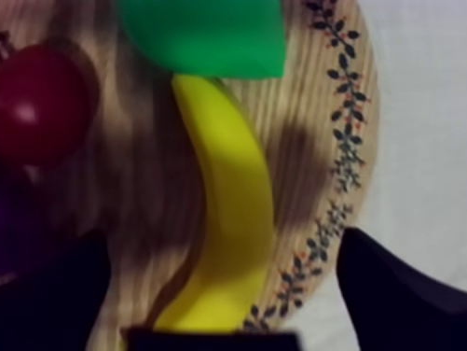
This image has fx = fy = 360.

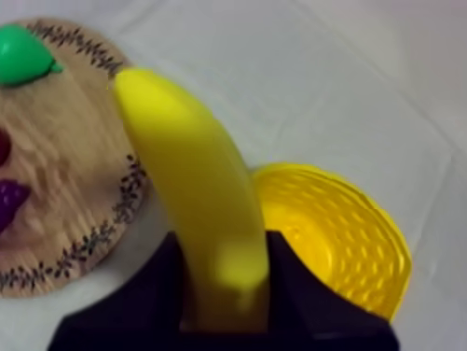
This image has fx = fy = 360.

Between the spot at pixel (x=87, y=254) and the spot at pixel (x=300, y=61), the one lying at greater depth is the spot at pixel (x=300, y=61).
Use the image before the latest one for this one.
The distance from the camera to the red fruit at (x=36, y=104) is 11.1 centimeters.
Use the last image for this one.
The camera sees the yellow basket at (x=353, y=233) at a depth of 34.9 centimeters.
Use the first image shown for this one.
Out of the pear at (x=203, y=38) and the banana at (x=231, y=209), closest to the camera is the pear.
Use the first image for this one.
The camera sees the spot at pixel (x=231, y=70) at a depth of 14.3 centimeters.
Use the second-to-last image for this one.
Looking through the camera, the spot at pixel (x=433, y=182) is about 23.9 centimeters away.
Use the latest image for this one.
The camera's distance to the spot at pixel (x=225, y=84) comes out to 40.1 centimeters.
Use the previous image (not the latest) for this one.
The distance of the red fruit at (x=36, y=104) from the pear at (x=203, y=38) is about 6.4 centimeters.
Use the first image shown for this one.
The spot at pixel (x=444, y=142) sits 23.4 centimeters from the camera.
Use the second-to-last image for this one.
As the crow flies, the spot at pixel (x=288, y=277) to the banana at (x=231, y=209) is 7.2 centimeters.
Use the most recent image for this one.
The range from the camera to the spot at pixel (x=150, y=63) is 38.5 centimeters.
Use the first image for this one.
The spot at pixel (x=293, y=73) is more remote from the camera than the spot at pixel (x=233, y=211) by 2.6 centimeters.
